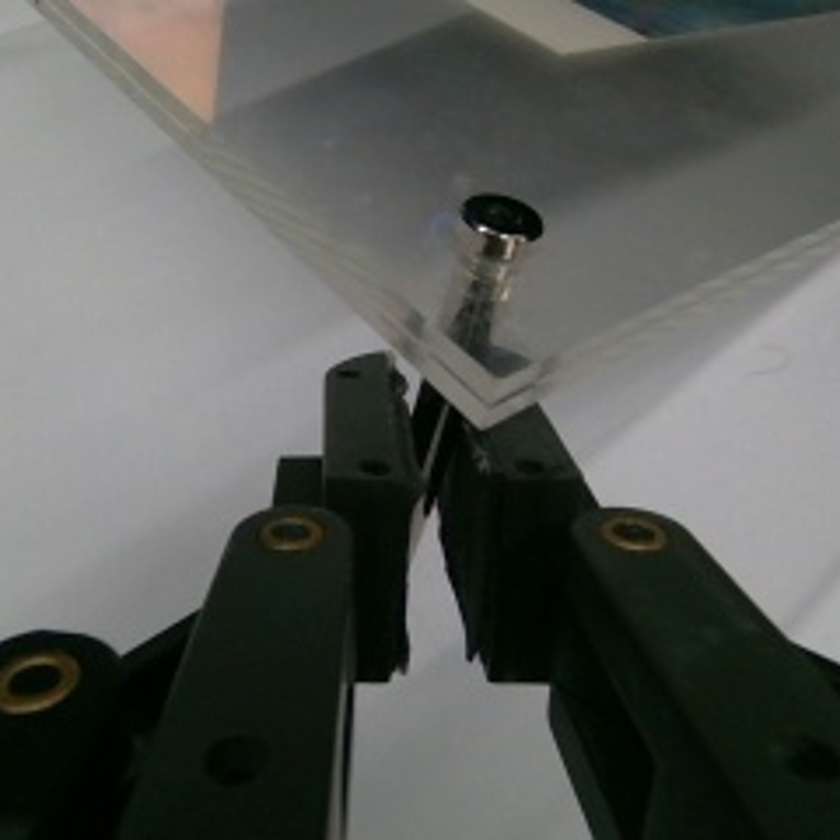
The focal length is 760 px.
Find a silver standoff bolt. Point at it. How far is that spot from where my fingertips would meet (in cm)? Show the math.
Where the fingertips would meet: at (435, 434), depth ≈ 11.2 cm
Silver standoff bolt: at (498, 218), depth ≈ 9.2 cm
Ahead = object depth − fingertip depth = 9.2 − 11.2 = -2.0 cm
Right of the fingertips ≈ 0.6 cm
Down from the fingertips ≈ -2.6 cm
Total distance = √(ahead² + right² + down²) = √((-2.0)² + 0.6² + (-2.6)²) = 3.3 cm
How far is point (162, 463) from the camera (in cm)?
16.2
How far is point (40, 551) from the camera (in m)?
0.15
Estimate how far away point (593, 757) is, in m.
0.07
